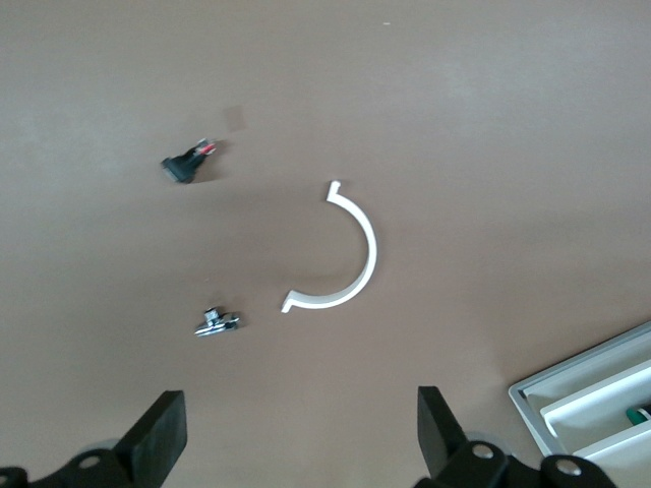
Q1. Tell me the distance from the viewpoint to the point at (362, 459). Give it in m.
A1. 0.638 meters.

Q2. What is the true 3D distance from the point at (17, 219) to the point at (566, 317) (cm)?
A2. 77.9 centimeters.

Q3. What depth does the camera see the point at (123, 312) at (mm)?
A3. 573 millimeters.

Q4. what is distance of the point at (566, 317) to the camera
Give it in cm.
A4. 55.9 centimeters.

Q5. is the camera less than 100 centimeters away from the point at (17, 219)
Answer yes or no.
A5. Yes.

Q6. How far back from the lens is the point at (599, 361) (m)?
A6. 0.553 meters.

